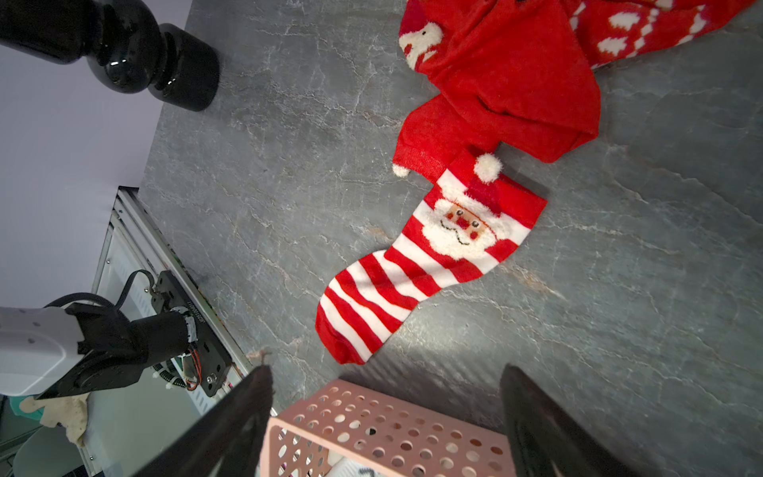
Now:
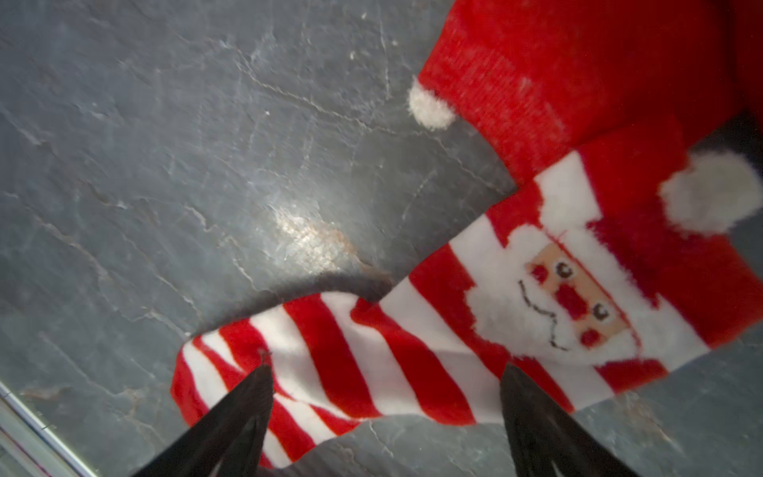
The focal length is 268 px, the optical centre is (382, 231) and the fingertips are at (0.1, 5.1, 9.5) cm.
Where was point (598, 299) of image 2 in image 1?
[473, 219]
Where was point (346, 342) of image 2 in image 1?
[384, 271]
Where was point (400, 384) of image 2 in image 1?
[409, 284]
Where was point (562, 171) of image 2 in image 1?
[444, 176]
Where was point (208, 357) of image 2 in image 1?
[330, 297]
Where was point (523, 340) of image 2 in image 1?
[449, 245]
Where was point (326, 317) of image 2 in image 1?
[375, 261]
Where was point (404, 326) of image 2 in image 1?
[405, 256]
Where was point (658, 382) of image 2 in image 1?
[533, 260]
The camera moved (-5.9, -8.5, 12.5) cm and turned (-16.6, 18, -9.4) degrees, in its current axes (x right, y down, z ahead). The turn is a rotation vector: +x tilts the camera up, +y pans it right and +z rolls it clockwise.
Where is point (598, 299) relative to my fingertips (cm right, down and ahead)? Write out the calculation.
Match in image 1: (473, 219)
Lens distortion: small
With the camera's turn undone = (473, 219) rotated by (16.6, -18, 9.4) degrees = (395, 149)
Parallax in x = 395 - 598 = -203 px
Pixels from centre = 395 - 382 = 13 px
Depth = (focal length * move right - pixels from centre * move ahead) / parallax = (268 * (-5.9) - 13 * 12.5) / (-203) = (-1581.2 - 162.5) / (-203) = -1743.7 / (-203) = 8.6 cm
Right of the camera: about 6.9 cm
Down from the camera: about 2.0 cm
Offset = (right, down, depth) - fingertips = (6.9, 2.0, 8.6) - (0.1, 5.1, 9.5) = (6.8, -3.1, -0.9) cm
Between the fingers? no
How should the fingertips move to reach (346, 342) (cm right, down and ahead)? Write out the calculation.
Match in image 1: (384, 271)
Lens distortion: small
With the camera's turn undone = (384, 271) rotated by (16.6, -18, 9.4) degrees = (297, 185)
Parallax in y = 185 - 342 = -157 px
Pixels from centre = 185 - 231 = -46 px
Depth = (focal length * move down - pixels from centre * move ahead) / parallax = (268 * (-8.5) - (-46) * 12.5) / (-157) = (-2278 - (-575)) / (-157) = -1703 / (-157) = 10.8 cm
Right of the camera: about -1.5 cm
Down from the camera: about 4.2 cm
Offset = (right, down, depth) - fingertips = (-1.5, 4.2, 10.8) - (0.1, 5.1, 9.5) = (-1.6, -0.9, 1.3) cm
Between the fingers? no
